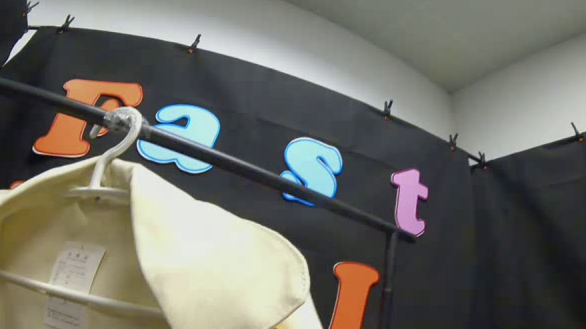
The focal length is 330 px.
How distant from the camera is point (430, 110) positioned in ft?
7.051

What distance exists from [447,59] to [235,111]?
185.8 centimetres

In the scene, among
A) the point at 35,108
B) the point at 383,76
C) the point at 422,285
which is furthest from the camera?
the point at 383,76

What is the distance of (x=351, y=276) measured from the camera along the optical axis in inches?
35.17

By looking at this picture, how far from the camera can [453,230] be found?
114.2 centimetres

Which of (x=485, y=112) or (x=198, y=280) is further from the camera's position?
(x=485, y=112)

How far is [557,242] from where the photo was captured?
864mm

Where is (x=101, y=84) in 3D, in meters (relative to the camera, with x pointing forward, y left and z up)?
(0.888, 0.613, 0.330)

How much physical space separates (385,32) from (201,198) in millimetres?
1958

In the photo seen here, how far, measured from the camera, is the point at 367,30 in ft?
6.961

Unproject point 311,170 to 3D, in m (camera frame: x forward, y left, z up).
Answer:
(0.999, -0.058, -0.020)

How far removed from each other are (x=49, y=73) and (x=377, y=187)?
125.4 cm

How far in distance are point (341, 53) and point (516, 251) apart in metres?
1.666

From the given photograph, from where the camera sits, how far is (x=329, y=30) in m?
2.075

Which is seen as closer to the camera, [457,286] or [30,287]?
[30,287]

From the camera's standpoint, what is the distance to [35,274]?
0.605 feet

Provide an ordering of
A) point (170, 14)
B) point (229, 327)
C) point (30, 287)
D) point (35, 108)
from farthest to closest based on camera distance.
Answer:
point (170, 14) > point (35, 108) > point (30, 287) > point (229, 327)

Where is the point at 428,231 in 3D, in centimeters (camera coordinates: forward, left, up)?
(108.7, -50.7, -26.4)

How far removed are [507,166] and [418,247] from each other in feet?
2.171

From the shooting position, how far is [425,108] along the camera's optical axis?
213.3cm

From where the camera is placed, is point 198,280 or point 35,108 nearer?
point 198,280

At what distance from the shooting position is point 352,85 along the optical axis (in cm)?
190.9

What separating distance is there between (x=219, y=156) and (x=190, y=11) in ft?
5.992
